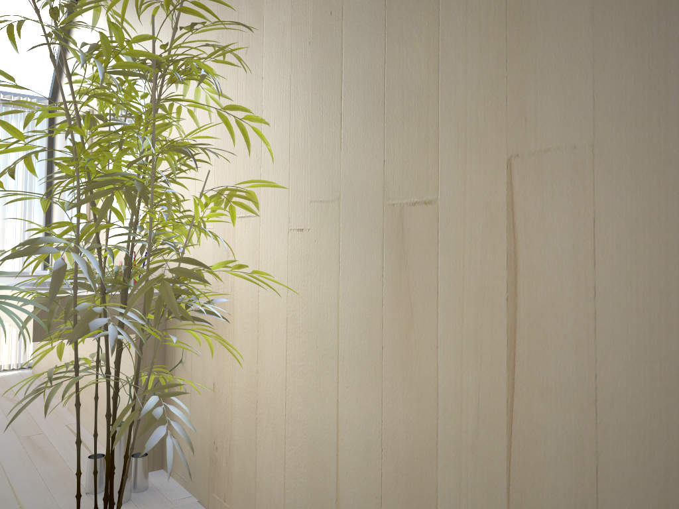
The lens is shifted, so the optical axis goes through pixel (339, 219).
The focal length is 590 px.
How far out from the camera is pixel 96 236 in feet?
4.60

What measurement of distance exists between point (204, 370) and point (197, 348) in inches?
3.8

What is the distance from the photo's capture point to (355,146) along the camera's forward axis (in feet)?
5.08

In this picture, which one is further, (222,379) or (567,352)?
(222,379)

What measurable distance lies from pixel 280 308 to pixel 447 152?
81 centimetres

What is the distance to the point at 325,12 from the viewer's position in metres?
1.69

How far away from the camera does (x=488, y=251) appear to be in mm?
1186

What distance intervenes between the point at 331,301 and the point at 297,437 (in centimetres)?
44

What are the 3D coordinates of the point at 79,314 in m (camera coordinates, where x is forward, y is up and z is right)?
(2.39, -0.39, -1.06)

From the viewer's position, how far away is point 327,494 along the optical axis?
5.22 ft

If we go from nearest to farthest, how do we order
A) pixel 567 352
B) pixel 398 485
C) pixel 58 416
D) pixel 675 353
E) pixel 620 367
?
pixel 675 353, pixel 620 367, pixel 567 352, pixel 398 485, pixel 58 416

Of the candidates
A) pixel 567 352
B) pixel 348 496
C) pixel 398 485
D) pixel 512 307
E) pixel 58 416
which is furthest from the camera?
pixel 58 416

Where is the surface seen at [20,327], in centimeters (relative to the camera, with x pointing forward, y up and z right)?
(121, -22, -66)

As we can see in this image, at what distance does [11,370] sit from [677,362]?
15.8ft

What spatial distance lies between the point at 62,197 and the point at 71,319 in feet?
7.69

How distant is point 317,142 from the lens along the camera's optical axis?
1692 millimetres

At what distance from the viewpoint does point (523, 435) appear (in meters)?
1.10

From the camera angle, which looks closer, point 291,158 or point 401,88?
point 401,88

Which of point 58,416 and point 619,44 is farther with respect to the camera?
point 58,416

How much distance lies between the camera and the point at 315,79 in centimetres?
171

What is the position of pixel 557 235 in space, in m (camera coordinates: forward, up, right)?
(1.06, -0.03, 0.39)

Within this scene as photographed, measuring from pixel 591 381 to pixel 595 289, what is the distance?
16 cm

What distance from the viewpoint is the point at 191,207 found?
2.42 m
